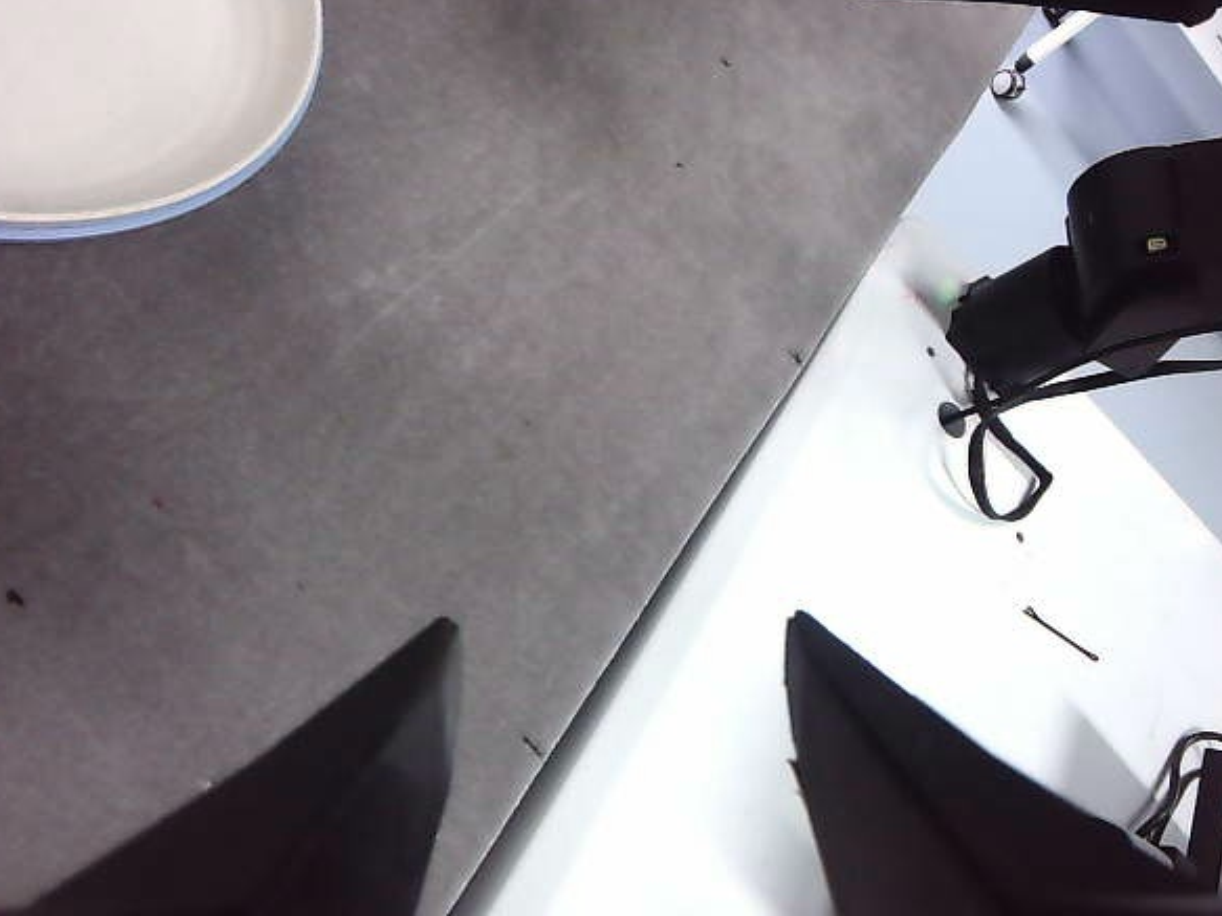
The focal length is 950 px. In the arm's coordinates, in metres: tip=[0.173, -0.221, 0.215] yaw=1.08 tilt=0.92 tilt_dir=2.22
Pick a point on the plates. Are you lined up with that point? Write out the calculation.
Plates: at (118, 57)
Going straight down, the gripper lands at: (306, 776)
Offset right in the image ≈ -0.093 m
Offset up in the image ≈ 0.206 m
Image right, in the arm's axes = (cos(yaw), sin(yaw)) = (cos(1.08), sin(1.08)) = (0.471, 0.882)
Image up, in the arm's axes = (-sin(yaw), cos(yaw)) = (-0.882, 0.471)
Move = offset right × image right + offset up × image up = -0.093 × (0.471, 0.882) + 0.206 × (-0.882, 0.471) = (-0.225, 0.015) m
Target = tip + move = (0.173, -0.221) + (-0.225, 0.015) = (-0.052, -0.206) m
Length of the move = √((-0.225)² + 0.015²) = 0.225 m
Lined up (within 0.02 m)? 0.225 ≥ 0.02, so no
